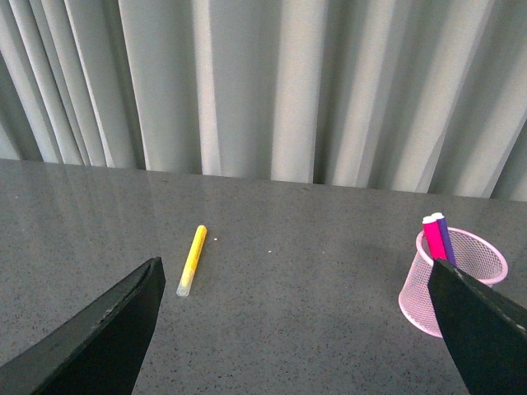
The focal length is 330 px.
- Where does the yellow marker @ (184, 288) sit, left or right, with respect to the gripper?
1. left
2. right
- 1
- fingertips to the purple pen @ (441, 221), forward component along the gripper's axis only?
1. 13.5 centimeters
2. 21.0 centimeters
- 2
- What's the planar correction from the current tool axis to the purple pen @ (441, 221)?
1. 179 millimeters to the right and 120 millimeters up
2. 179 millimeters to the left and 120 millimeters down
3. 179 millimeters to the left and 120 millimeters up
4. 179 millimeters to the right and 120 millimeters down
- 4
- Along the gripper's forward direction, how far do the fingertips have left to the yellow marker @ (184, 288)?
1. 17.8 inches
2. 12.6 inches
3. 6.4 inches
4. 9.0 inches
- 4
